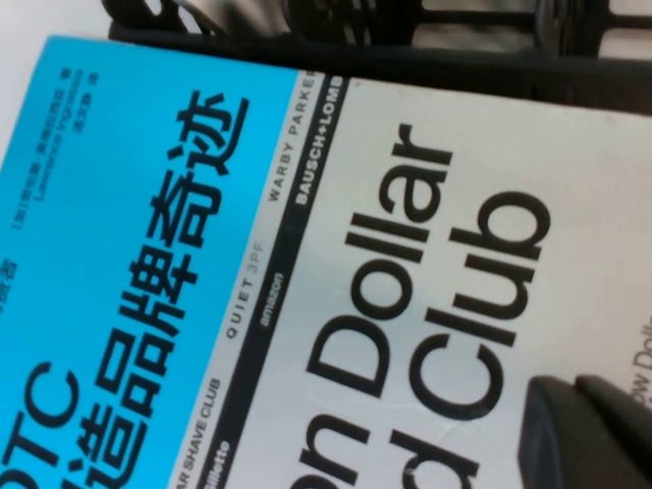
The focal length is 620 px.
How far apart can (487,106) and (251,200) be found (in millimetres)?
73

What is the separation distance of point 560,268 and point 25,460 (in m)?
0.17

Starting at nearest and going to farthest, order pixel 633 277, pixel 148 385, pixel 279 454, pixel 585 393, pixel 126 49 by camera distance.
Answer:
pixel 585 393 < pixel 633 277 < pixel 279 454 < pixel 148 385 < pixel 126 49

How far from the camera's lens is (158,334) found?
0.628ft

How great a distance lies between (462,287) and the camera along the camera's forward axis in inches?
6.19

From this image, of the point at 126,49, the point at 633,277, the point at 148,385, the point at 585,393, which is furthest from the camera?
the point at 126,49

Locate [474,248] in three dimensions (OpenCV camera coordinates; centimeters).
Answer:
(3.8, -0.3, 15.8)

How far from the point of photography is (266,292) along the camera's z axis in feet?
0.59

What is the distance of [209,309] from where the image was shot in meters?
0.19

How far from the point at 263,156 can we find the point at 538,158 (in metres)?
0.08

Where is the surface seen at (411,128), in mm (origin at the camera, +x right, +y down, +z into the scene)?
(24, -36, 170)

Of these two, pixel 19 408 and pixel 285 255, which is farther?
pixel 19 408

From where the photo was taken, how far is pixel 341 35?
0.680 ft

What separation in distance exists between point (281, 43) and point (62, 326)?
117mm

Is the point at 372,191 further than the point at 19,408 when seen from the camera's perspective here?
No

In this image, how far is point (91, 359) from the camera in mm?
200

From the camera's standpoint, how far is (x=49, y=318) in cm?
21.0

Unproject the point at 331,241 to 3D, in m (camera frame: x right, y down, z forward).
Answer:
(0.002, -0.005, 0.174)

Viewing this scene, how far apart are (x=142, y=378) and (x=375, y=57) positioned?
119 millimetres

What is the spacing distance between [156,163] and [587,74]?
0.429 feet

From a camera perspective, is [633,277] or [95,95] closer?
[633,277]

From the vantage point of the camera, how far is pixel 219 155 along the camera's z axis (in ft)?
0.64

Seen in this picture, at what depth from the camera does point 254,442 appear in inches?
6.78
